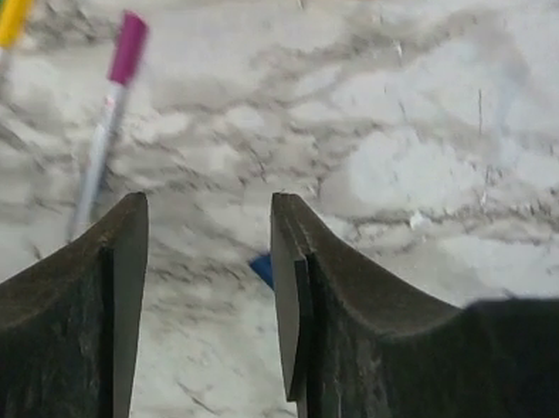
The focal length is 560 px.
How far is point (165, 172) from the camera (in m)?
0.31
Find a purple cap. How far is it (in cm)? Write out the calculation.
Position in the image: (129, 46)
Opposite edges: (120, 84), (137, 16)
Apparent span = √((137 − 120)² + (84 − 16)²) = 70 px
Physical span ≈ 4.0 cm
Distance from the camera = focal length × physical span / apparent span = 560 × 4.0 / 70 = 32.0 cm
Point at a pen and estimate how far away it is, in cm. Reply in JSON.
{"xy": [13, 10], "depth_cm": 33.6}
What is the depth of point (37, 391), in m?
0.06
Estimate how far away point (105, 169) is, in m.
0.32
